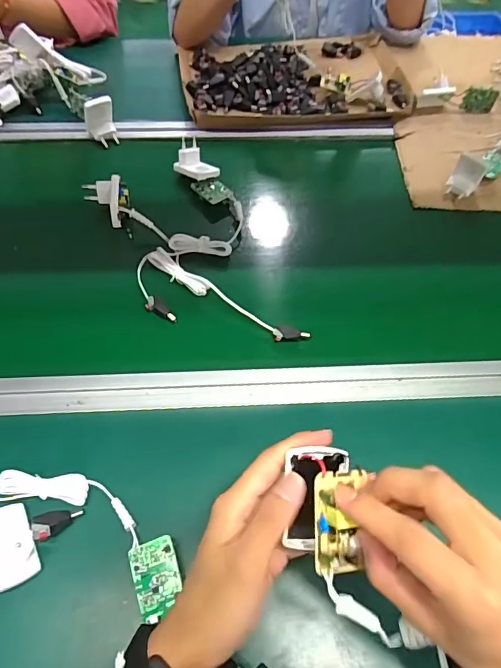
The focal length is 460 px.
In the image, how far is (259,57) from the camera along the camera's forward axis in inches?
30.11

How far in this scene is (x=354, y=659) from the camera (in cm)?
33.6

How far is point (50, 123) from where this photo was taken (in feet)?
2.342

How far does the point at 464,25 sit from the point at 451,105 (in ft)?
3.958

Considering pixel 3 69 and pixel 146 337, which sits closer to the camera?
pixel 3 69

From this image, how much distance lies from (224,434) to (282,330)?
0.427 ft

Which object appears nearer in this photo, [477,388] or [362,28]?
[477,388]

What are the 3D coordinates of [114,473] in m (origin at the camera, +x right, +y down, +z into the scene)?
(-0.119, 0.123, 0.401)

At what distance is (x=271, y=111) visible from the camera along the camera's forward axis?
716 millimetres

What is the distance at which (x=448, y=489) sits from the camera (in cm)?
22.4

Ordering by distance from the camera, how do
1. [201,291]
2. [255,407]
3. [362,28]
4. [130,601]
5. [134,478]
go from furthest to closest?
[362,28]
[201,291]
[255,407]
[134,478]
[130,601]

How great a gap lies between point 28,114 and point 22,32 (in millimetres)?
115

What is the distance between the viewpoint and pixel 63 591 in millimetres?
359

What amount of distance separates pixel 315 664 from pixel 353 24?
3.526ft

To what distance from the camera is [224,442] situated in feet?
1.391

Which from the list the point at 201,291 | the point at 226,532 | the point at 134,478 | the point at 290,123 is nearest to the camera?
the point at 226,532

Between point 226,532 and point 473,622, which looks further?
point 226,532

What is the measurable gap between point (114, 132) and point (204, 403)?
469 mm

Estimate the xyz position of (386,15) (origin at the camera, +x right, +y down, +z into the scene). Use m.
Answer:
(0.254, -0.598, 0.856)

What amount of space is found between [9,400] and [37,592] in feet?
0.601

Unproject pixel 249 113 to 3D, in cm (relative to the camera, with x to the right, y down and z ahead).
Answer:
(-0.2, -34.8, 72.0)

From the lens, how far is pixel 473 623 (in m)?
0.209

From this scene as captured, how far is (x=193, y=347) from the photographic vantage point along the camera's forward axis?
1.029 meters
